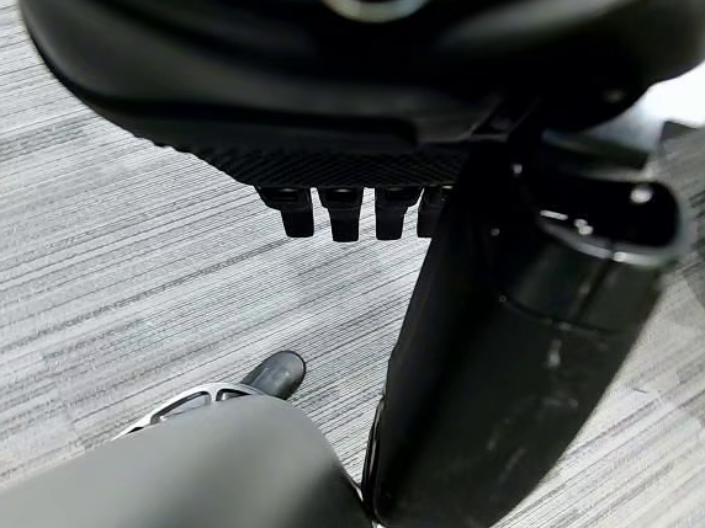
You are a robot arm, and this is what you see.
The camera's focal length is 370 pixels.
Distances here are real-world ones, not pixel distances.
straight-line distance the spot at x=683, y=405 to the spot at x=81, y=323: 108.5 cm.
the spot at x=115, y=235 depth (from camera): 59.9 cm.
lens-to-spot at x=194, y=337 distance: 59.2 cm.
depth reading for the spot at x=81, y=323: 56.9 cm.
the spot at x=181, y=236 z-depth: 61.6 cm.
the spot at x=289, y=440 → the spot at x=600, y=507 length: 81.3 cm.
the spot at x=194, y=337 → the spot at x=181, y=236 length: 16.1 cm.
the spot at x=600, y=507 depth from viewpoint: 64.6 cm.
